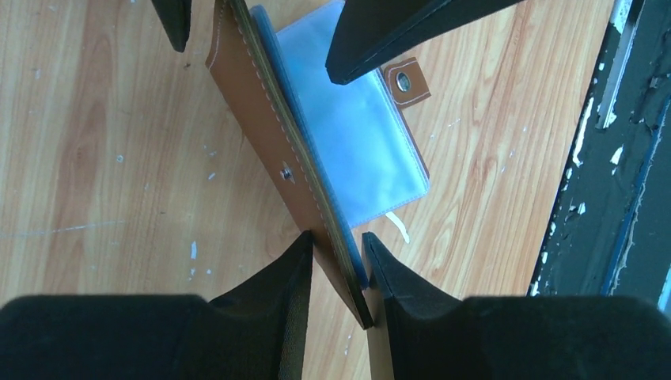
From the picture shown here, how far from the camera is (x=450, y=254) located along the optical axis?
0.683 ft

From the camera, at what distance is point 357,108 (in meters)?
0.144

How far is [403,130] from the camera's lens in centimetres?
15.0

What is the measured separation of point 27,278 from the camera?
5.97 inches

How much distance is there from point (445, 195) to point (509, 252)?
6.2cm

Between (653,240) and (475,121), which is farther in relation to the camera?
(653,240)

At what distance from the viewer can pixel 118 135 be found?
15.3cm

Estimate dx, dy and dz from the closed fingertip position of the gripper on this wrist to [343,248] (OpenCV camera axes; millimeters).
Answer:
(1, -1, -39)

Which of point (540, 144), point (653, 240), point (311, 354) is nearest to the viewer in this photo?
point (311, 354)

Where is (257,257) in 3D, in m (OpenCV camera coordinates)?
(-0.044, 0.033, 0.177)

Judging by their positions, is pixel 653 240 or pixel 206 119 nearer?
pixel 206 119

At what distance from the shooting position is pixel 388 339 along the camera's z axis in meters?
0.065

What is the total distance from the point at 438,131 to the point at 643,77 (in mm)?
158

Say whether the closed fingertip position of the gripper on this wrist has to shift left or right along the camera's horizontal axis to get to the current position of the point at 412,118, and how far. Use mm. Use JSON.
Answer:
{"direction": "right", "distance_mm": 40}

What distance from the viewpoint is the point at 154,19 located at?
0.150 m

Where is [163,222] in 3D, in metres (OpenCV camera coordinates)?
(-0.085, 0.014, 0.163)

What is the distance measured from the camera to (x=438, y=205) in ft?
0.659

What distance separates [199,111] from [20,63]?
7.0 centimetres

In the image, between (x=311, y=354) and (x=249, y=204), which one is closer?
(x=249, y=204)

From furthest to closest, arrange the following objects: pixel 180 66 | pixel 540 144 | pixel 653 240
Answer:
pixel 653 240, pixel 540 144, pixel 180 66

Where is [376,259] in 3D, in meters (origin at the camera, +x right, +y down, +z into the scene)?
(0.011, 0.020, 0.106)

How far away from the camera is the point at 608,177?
9.16 inches

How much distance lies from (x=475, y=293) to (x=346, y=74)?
0.571 ft

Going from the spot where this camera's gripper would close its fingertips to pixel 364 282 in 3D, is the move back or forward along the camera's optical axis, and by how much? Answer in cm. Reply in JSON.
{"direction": "back", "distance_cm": 3.6}

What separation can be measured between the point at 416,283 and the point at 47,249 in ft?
0.542

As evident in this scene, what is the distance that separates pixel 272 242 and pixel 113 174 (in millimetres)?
80

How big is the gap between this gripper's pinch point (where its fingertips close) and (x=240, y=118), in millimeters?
69
